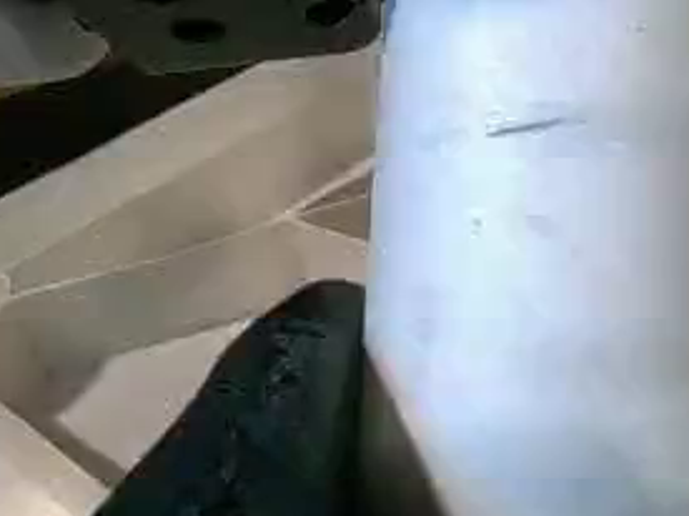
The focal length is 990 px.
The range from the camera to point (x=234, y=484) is 7.5 centimetres.
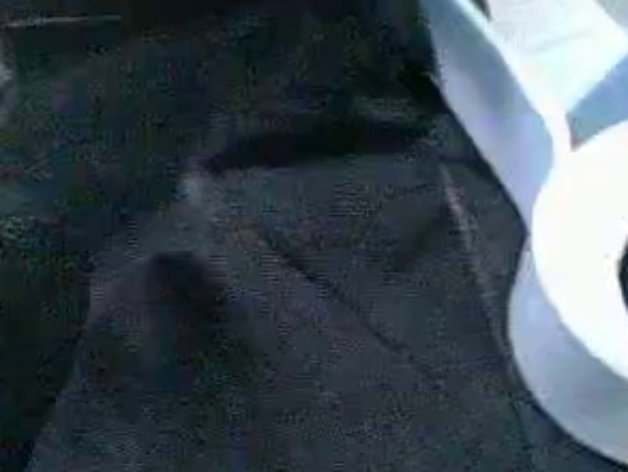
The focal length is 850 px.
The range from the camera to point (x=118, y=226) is 20.8 centimetres.
